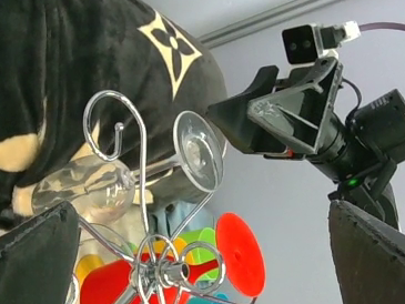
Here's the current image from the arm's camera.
After going 4 inches forward, am I still short of the rack at (156,271)? Format: JSON
Answer:
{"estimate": false}
Does reaching the rack at (156,271) mean moving the hand left or right? Format: JSON
Answer:
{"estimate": "left"}
